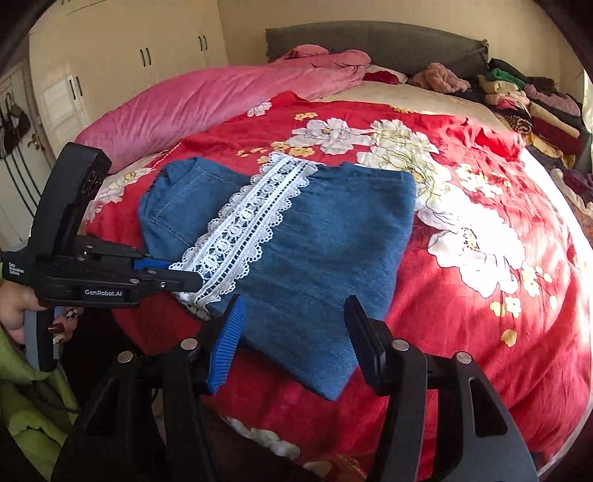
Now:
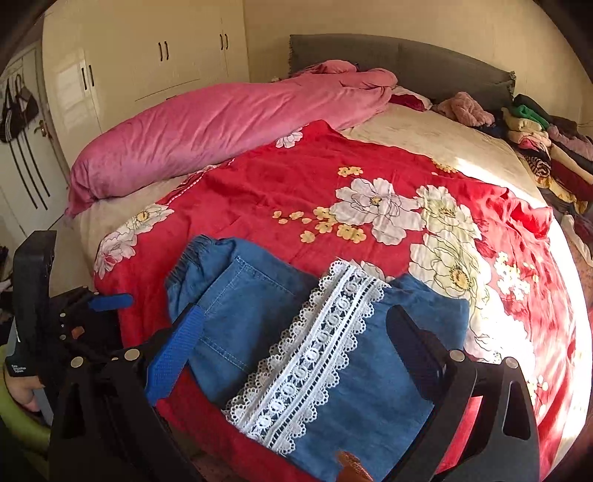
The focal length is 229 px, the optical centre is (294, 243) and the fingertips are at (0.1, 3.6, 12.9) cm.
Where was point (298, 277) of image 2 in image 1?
[246, 176]
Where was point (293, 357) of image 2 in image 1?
[229, 216]
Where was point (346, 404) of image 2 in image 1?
[280, 259]
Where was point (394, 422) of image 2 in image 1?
[336, 271]
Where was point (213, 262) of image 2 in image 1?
[178, 172]
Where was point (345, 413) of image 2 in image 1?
[278, 267]
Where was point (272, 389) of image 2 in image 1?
[206, 244]
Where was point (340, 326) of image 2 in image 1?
[275, 192]
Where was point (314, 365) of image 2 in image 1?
[248, 223]
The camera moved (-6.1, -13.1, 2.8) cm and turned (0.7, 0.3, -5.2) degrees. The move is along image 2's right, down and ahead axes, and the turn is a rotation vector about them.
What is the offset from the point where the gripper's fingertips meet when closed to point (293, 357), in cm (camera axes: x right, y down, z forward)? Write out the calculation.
Match in image 1: (229, 216)
Lens distortion: too large to triangulate
Depth by eye: about 18.8 cm
Right of the camera: about -0.1 cm
Down from the camera: about 10.2 cm
Offset = (right, down, depth) - fingertips = (-0.1, 10.2, 18.8) - (0.1, 3.6, 12.9) = (-0.2, 6.6, 5.9) cm
Between the fingers? no
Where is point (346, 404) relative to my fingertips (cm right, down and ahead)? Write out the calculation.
Match in image 1: (280, 259)
Lens distortion: too large to triangulate
Depth by eye: about 16.5 cm
Right of the camera: about 4.7 cm
Down from the camera: about 14.5 cm
Offset = (right, down, depth) - fingertips = (4.7, 14.5, 16.5) - (0.1, 3.6, 12.9) = (4.6, 10.9, 3.6) cm
Between the fingers? no
